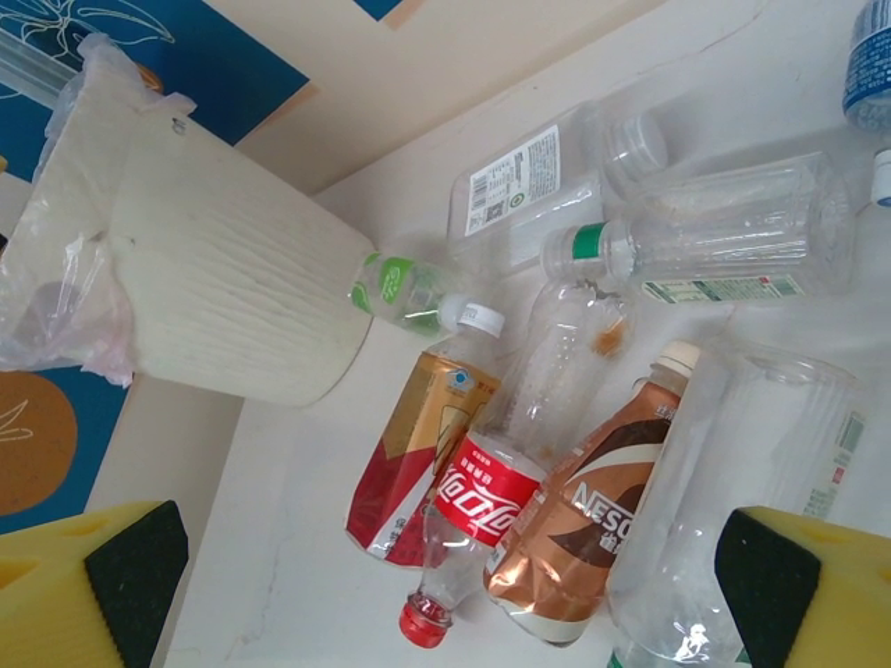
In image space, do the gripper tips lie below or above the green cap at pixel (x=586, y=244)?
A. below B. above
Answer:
A
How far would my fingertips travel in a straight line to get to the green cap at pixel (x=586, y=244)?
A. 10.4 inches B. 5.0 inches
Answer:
A
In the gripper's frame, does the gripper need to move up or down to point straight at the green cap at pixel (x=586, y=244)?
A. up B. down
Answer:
B
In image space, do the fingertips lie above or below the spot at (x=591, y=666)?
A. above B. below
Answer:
A
